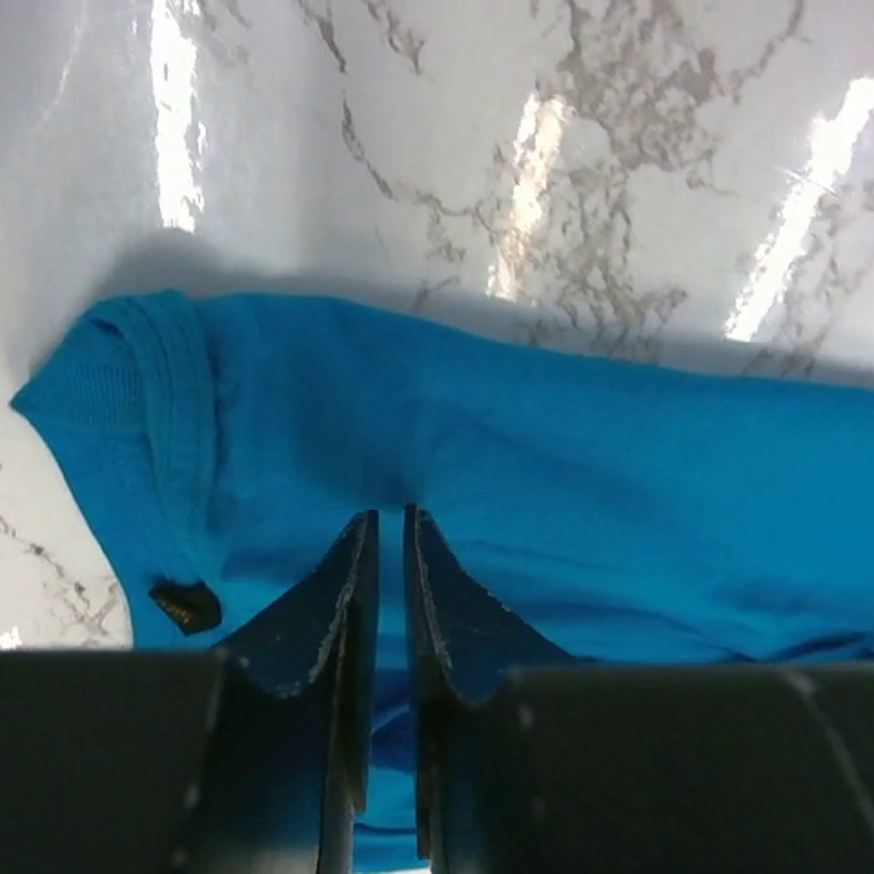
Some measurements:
L/R of the blue cloth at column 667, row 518 w.r.t. gripper	right
distance from camera to the blue cloth	168 millimetres
